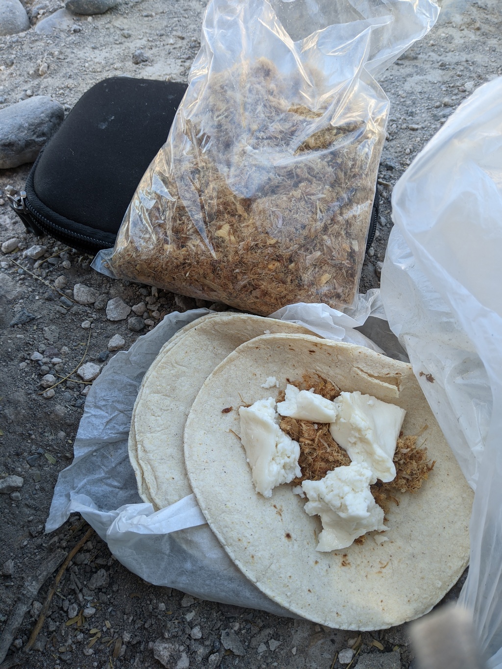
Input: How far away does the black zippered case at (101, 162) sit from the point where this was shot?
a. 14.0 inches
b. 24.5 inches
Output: a
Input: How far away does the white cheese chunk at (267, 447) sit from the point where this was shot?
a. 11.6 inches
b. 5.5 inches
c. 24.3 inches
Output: a
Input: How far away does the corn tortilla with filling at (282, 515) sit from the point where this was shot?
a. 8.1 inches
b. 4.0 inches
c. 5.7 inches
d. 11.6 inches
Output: d
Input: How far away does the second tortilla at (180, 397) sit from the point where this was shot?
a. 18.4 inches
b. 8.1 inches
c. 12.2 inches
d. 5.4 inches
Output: c
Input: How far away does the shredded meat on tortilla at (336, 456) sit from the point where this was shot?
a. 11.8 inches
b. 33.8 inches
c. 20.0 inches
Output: a
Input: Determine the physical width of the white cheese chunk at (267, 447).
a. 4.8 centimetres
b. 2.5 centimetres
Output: b
